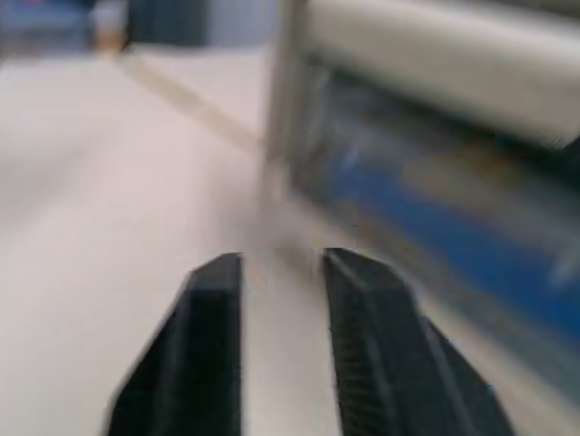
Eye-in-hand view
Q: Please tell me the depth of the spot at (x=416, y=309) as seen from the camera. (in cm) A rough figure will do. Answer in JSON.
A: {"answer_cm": 7}
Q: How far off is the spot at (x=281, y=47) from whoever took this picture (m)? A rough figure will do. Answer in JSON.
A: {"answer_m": 0.31}
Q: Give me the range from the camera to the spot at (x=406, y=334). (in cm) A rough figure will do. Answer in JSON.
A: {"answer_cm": 7}
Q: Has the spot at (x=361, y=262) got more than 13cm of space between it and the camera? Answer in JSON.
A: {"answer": false}
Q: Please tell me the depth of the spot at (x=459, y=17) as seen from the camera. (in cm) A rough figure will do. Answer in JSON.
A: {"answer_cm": 19}
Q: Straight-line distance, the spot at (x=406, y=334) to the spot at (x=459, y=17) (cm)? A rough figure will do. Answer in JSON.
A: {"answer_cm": 15}
